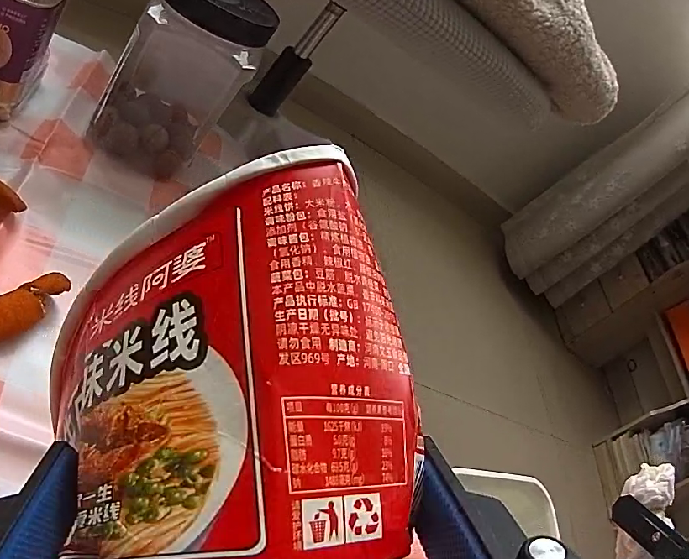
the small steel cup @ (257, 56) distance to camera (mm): not in frame
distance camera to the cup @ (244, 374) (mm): 87
